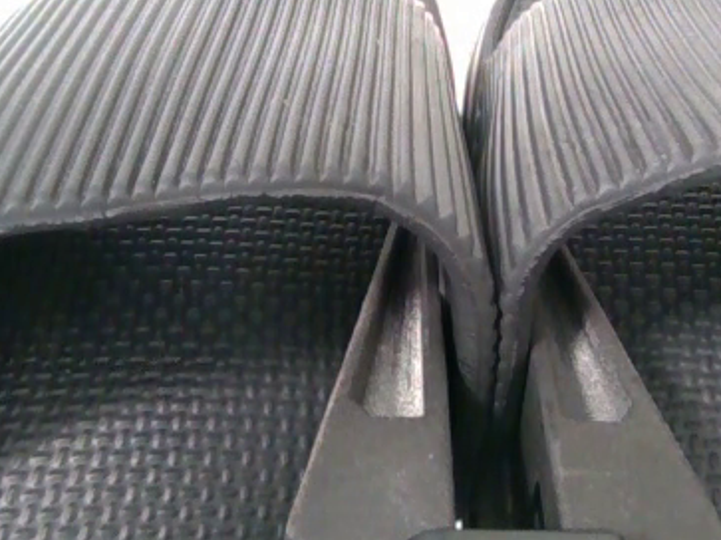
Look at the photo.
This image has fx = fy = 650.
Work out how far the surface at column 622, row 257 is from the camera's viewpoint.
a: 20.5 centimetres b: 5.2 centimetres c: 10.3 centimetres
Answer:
c: 10.3 centimetres
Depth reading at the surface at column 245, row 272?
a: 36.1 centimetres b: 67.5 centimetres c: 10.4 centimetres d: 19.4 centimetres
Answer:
c: 10.4 centimetres
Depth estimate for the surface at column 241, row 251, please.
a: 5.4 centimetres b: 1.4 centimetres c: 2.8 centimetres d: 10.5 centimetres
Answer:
d: 10.5 centimetres
